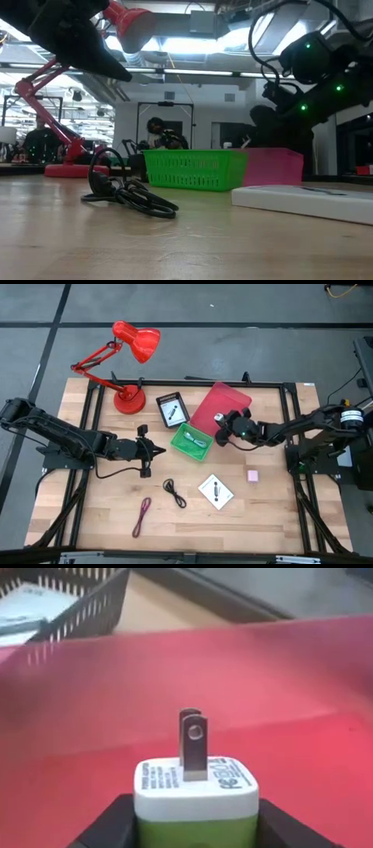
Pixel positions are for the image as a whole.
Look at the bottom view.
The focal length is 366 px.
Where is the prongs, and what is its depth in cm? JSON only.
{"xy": [193, 742], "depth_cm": 9.6}
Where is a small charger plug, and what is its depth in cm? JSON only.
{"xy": [194, 837], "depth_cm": 9.0}
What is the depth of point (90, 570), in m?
0.286
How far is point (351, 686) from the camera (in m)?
0.236
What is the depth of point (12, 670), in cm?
17.2
